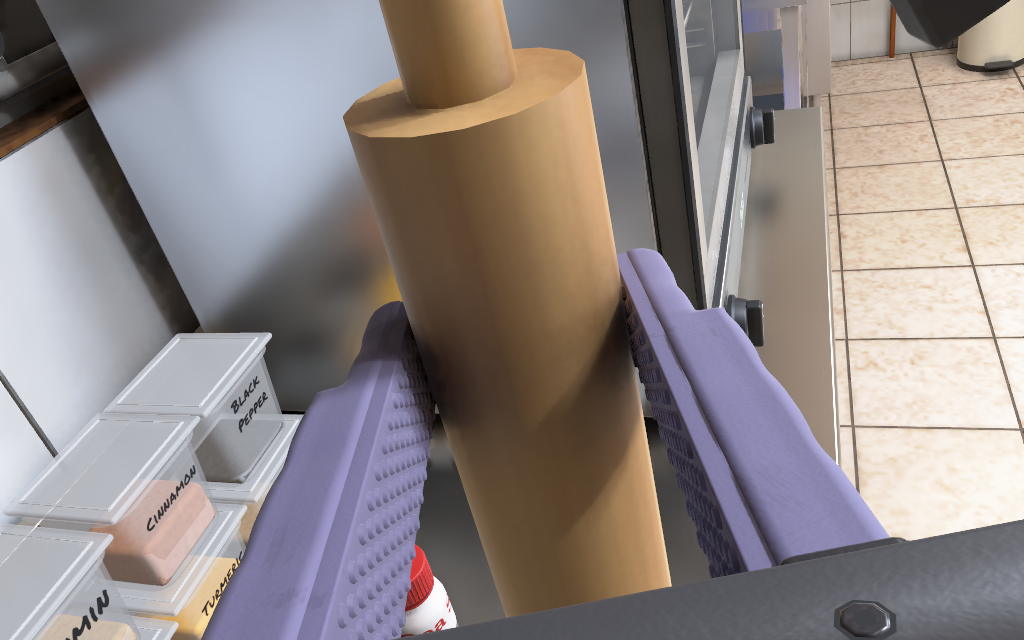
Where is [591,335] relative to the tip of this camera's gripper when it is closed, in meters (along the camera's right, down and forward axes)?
(0.013, 0.003, -0.035)

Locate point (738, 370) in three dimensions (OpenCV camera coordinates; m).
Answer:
(0.036, 0.008, 0.135)

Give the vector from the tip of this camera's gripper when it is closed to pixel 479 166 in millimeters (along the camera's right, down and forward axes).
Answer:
(-8, -27, -60)

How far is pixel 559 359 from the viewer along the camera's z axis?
171mm

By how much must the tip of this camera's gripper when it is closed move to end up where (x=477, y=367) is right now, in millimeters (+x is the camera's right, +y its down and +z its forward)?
(-10, 9, -37)

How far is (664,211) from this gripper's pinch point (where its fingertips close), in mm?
440

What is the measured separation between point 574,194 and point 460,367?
0.141ft

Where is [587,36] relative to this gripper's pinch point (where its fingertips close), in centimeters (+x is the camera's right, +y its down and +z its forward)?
(4.7, -18.8, 35.5)

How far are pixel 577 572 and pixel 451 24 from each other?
0.126m

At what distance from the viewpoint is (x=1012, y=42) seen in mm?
3231

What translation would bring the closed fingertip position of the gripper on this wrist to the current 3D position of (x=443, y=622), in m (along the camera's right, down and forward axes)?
(-0.049, 0.203, 0.362)

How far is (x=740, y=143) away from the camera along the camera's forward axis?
0.984 metres

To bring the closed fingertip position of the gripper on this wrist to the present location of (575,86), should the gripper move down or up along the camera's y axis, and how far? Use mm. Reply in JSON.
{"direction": "up", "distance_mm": 43}

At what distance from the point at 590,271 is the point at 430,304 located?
0.032 m

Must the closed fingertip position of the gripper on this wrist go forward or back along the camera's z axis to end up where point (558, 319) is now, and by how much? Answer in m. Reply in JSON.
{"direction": "back", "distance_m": 0.042}

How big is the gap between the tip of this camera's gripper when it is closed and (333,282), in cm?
56.7

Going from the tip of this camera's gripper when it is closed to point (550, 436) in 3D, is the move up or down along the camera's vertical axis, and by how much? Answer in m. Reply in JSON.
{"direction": "down", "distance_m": 0.024}

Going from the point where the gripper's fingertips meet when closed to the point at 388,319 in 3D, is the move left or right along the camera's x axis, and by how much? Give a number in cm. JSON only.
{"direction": "left", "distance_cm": 3.1}

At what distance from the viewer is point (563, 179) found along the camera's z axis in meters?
0.156

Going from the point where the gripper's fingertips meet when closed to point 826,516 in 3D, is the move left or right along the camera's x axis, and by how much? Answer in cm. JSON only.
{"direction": "right", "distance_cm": 3.3}
